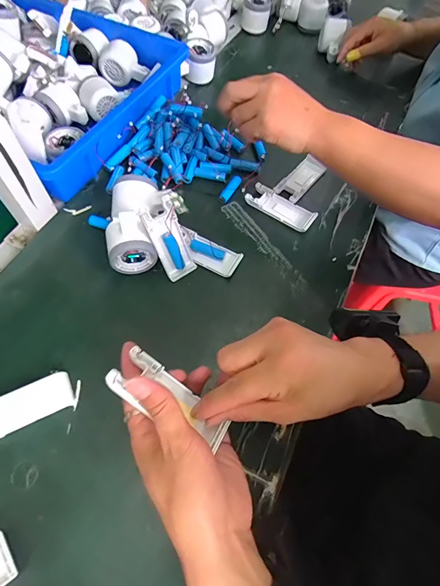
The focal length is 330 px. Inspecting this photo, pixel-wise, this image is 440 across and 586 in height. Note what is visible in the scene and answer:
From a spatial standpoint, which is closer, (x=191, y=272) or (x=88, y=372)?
(x=88, y=372)

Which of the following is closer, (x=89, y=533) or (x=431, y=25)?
(x=89, y=533)

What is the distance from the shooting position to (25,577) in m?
0.29

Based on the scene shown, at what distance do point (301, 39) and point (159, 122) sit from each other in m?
0.50

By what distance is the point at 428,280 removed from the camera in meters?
0.71

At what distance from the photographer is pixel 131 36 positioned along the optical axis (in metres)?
0.61

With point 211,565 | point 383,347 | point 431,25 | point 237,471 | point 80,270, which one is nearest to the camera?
point 211,565

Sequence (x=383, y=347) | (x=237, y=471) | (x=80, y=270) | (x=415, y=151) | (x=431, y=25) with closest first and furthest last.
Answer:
(x=237, y=471), (x=383, y=347), (x=415, y=151), (x=80, y=270), (x=431, y=25)

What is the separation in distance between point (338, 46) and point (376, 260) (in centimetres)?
44.5

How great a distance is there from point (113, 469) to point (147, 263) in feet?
0.77

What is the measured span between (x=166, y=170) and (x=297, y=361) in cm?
38.5

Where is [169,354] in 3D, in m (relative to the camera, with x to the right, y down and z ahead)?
(-0.059, 0.072, 0.387)

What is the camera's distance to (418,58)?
0.68 metres

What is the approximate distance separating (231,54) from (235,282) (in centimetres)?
57.4

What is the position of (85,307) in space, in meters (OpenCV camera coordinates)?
(-0.166, 0.018, 0.409)

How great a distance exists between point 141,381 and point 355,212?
417 mm

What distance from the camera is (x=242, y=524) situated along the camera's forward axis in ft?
0.76

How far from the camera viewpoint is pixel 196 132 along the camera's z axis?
0.54 metres

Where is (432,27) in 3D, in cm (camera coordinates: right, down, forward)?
(39.7, -49.7, 61.8)

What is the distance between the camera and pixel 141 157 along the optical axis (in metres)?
0.52

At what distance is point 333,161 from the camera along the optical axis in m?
0.39

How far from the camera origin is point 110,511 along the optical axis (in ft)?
1.02

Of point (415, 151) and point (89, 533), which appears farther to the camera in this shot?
point (415, 151)
